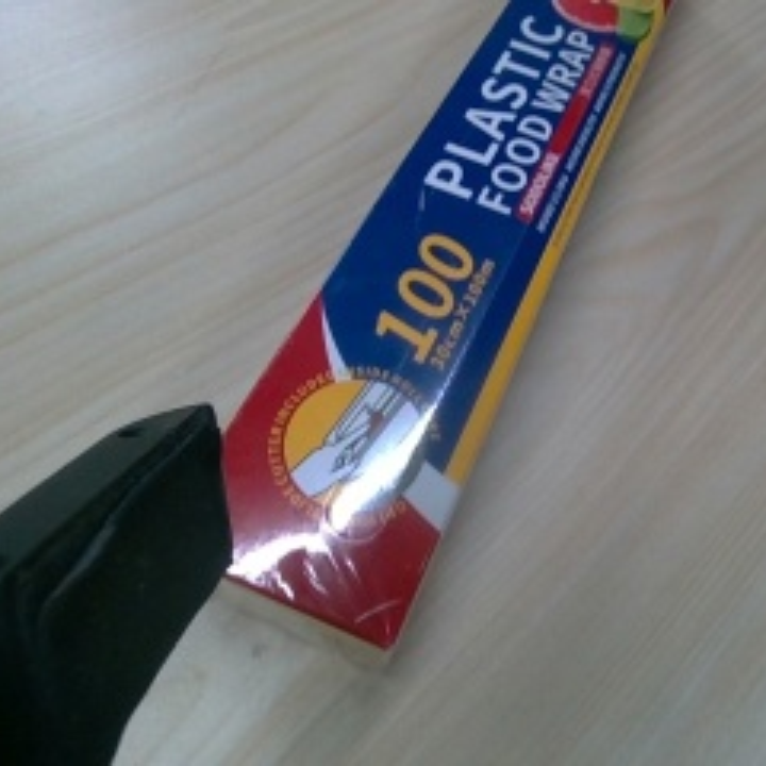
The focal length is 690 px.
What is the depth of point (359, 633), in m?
0.135
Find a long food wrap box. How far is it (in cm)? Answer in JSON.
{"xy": [359, 429], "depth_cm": 15.1}
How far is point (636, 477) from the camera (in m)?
0.217
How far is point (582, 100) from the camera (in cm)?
20.8
